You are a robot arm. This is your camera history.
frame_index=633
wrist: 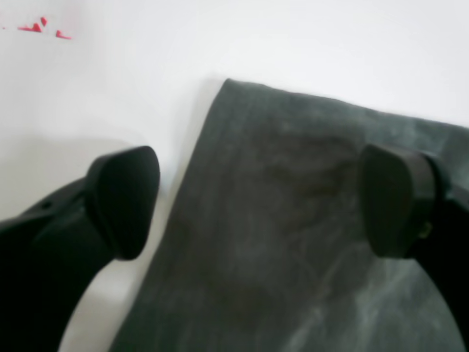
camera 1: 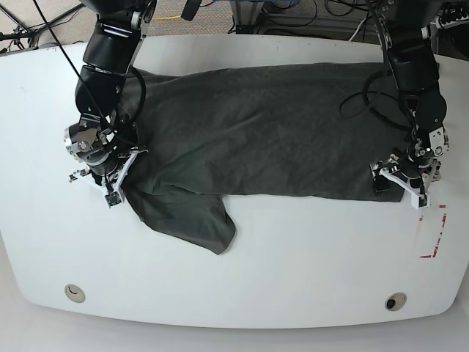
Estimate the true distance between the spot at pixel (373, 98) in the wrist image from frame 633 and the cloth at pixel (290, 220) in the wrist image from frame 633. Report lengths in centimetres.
Best guess: 7.5cm.
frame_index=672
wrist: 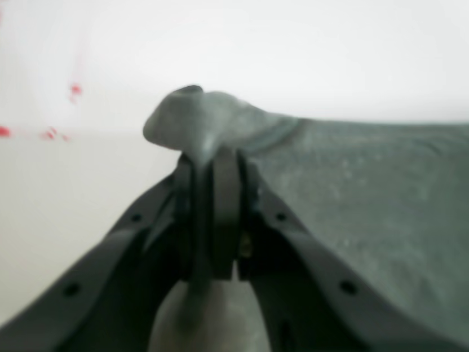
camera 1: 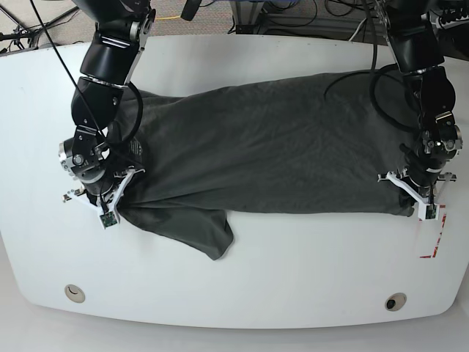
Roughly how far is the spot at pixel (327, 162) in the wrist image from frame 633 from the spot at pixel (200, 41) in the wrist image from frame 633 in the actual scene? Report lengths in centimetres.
Around 9.1cm, point to point.
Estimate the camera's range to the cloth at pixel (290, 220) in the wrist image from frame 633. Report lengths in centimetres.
Its depth is about 12.1cm.
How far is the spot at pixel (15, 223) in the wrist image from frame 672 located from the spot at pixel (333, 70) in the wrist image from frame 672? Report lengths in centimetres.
Somewhere around 25.7cm.
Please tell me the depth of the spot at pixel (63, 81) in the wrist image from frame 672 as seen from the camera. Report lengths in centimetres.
24.0cm or so.
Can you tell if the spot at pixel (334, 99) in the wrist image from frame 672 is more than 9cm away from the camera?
yes
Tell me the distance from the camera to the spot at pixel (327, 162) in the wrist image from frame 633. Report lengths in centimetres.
11.9cm or so.
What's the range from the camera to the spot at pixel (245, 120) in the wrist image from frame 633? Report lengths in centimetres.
Roughly 13.2cm from the viewpoint.
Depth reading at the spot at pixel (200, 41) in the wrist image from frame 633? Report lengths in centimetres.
Roughly 14.3cm.
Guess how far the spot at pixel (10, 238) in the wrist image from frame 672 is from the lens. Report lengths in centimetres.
Estimated at 21.0cm.
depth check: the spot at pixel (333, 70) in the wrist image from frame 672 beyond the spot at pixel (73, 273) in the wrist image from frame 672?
yes
